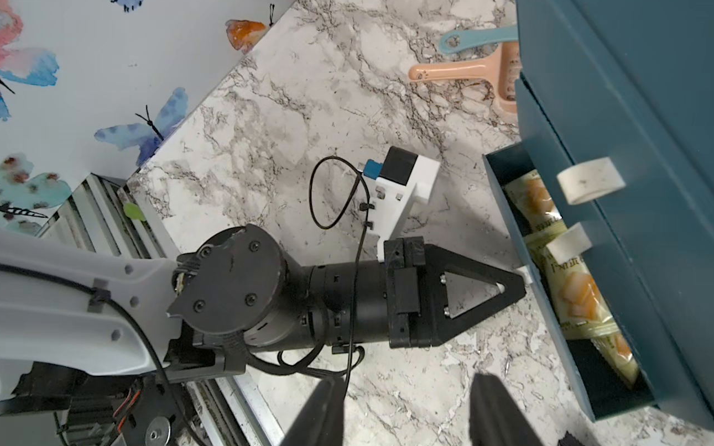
Question: Locate the marble table and estimate the distance from the camera (centimeters).
Answer: x=380, y=32, 47.3 cm

Question: Give a pixel on the lowest drawer, and its distance along the optical axis in centimeters.
Answer: x=623, y=405, 22.3 cm

